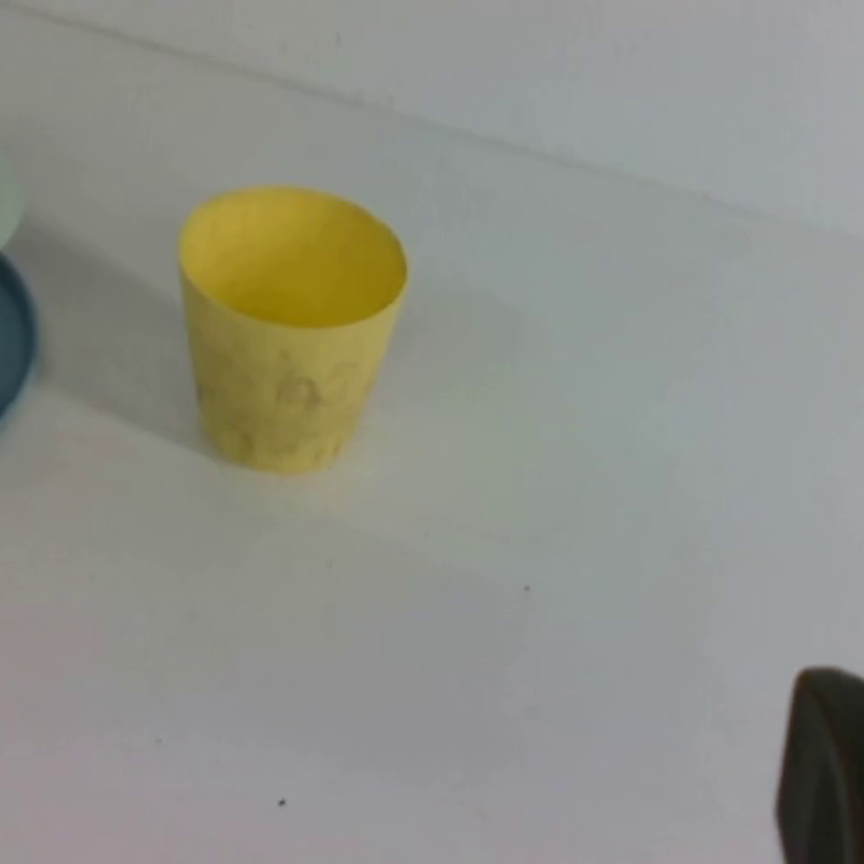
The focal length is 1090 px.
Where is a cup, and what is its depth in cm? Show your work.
Pixel: (296, 278)
Edges: (293, 189), (293, 472)
Span in pixels = 472 - 189 = 283 px
True span ≈ 10.0 cm
Distance from the camera = focal length · true span / span in pixels = 1090 · 10.0 / 283 = 38.5 cm
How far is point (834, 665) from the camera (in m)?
0.393
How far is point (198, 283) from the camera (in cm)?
36.5
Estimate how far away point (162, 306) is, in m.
0.453
